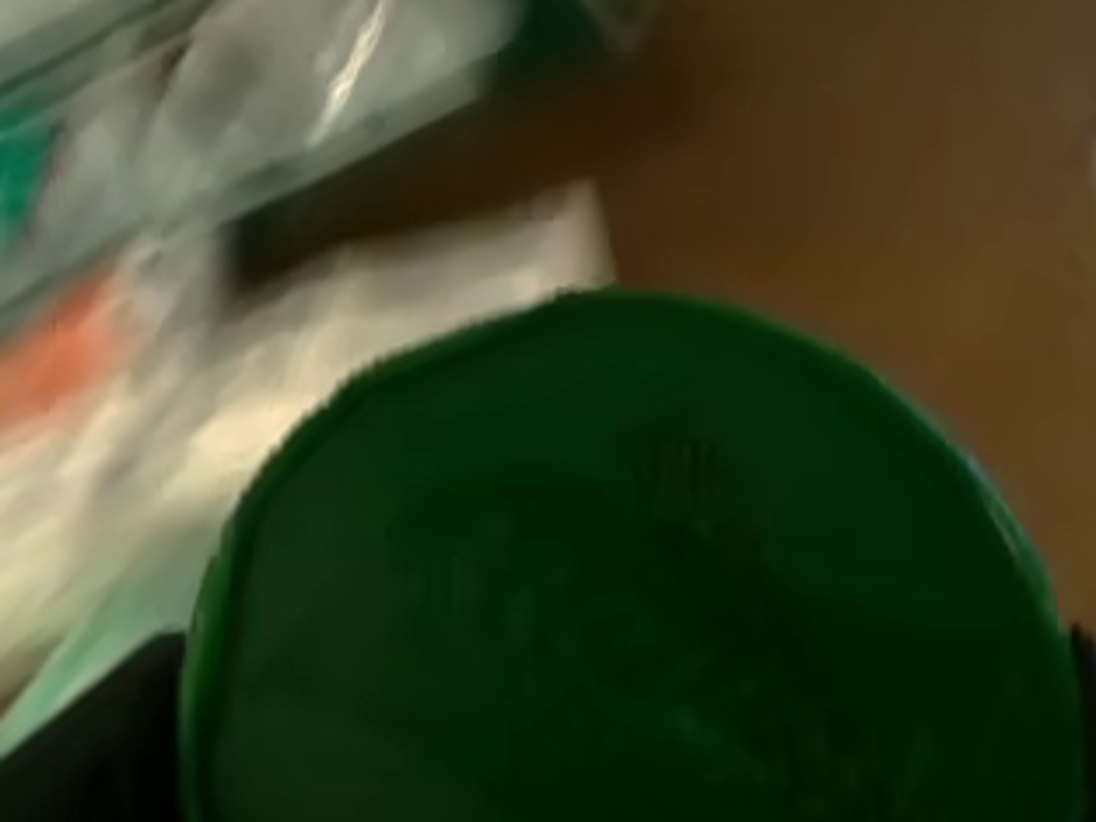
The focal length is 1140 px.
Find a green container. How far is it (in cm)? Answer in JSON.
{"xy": [628, 645], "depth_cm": 7.9}
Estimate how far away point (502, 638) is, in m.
0.080
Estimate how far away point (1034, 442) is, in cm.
30.3
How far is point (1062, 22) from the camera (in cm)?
33.3
